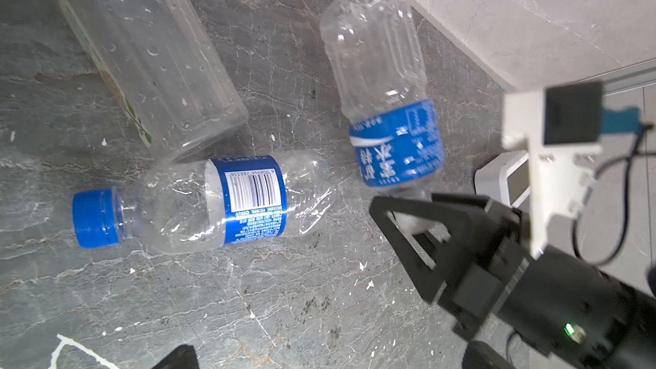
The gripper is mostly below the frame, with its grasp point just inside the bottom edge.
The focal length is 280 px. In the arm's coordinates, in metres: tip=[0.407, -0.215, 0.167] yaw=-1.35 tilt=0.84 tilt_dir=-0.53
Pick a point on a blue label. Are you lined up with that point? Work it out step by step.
Blue label: pixel (253, 186)
Spot straight below the gripper: (208, 293)
Error right in the image ~ 0.010 m
Error up in the image ~ 0.071 m
Image right, in the arm's axes = (cos(yaw), sin(yaw)) = (cos(-1.35), sin(-1.35)) = (0.219, -0.976)
Image up, in the arm's axes = (-sin(yaw), cos(yaw)) = (0.976, 0.219)
Move = error right * image right + error up * image up = 0.010 * (0.219, -0.976) + 0.071 * (0.976, 0.219) = (0.071, 0.006) m
New position = tip + move = (0.407, -0.215) + (0.071, 0.006) = (0.478, -0.209) m
Distance to move = sqrt(0.071**2 + 0.006**2) = 0.071 m
Lined up (within 0.02 m)? 0.071 >= 0.02, so no
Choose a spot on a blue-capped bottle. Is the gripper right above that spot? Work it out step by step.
Blue-capped bottle: pixel (203, 206)
Spot straight below the gripper: (208, 293)
Error right in the image ~ -0.019 m
Error up in the image ~ 0.058 m
Image right, in the arm's axes = (cos(yaw), sin(yaw)) = (cos(-1.35), sin(-1.35)) = (0.219, -0.976)
Image up, in the arm's axes = (-sin(yaw), cos(yaw)) = (0.976, 0.219)
Move = error right * image right + error up * image up = -0.019 * (0.219, -0.976) + 0.058 * (0.976, 0.219) = (0.052, 0.031) m
New position = tip + move = (0.407, -0.215) + (0.052, 0.031) = (0.459, -0.184) m
Distance to move = sqrt(0.052**2 + 0.031**2) = 0.061 m
Lined up (within 0.02 m)? 0.061 >= 0.02, so no
